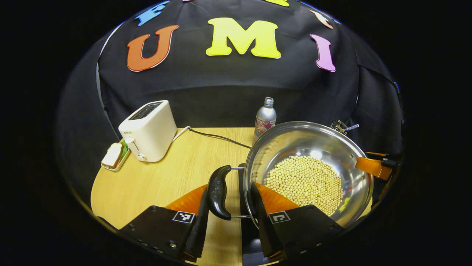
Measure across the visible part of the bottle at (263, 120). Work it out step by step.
Physical span ≈ 5.6 cm
Edges: (255, 119), (275, 122)
Span in the image = √((275 − 255)² + (122 − 119)²) = 20 px
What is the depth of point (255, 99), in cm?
55.0
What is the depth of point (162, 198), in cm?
21.3
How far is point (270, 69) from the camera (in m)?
0.461
